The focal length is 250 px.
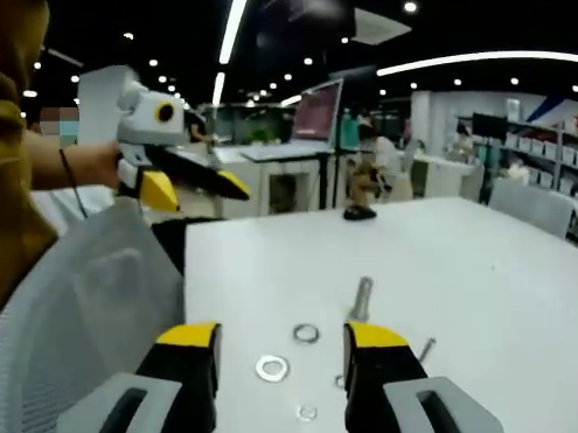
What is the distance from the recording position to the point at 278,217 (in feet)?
2.161

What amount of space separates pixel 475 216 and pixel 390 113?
395.7 cm

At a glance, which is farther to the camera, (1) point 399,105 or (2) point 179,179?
(1) point 399,105

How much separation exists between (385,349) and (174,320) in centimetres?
30.7

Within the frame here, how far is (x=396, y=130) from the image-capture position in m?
3.964

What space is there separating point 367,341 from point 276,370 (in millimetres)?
188

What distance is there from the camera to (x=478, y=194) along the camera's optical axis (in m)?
2.510

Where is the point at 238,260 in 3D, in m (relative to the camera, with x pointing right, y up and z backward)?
(-0.091, -0.082, -0.442)

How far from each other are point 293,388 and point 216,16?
336.7cm

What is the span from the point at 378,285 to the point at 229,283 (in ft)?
0.796

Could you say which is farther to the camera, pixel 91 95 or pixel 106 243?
pixel 91 95

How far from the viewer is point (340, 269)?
428 millimetres

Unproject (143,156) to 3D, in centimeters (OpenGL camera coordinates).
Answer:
(-17.4, 7.2, -25.4)

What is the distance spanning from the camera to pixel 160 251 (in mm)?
356

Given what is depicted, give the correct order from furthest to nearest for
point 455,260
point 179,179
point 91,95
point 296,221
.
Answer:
1. point 91,95
2. point 296,221
3. point 455,260
4. point 179,179

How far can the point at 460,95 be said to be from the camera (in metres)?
2.931

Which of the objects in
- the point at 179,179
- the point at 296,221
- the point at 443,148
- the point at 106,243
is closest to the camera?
the point at 106,243

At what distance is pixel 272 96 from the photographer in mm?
3946

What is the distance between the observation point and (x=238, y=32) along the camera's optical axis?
8.265 ft

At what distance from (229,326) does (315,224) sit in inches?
14.96

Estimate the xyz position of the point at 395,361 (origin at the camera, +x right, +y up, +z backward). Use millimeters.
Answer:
(38, -51, -71)

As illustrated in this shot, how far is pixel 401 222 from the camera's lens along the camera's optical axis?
65.3 centimetres

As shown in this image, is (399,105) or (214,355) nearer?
(214,355)
